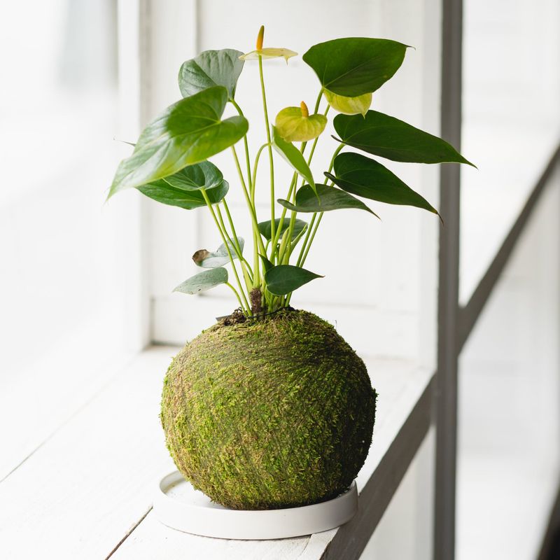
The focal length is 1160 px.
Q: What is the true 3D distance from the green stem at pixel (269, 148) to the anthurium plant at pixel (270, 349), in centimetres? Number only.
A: 14.7
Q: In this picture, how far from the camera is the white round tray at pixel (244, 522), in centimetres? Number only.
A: 83.5
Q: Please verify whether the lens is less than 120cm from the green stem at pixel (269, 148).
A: Yep
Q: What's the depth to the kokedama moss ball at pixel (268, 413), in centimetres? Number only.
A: 79.6
